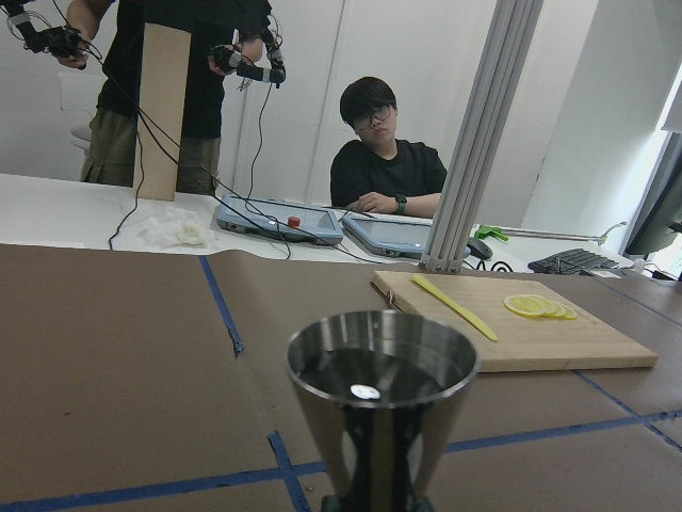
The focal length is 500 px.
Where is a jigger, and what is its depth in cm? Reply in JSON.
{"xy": [382, 378], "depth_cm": 17.5}
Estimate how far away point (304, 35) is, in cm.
244.6
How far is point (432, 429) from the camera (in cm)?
14.4
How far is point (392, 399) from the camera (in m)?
0.169
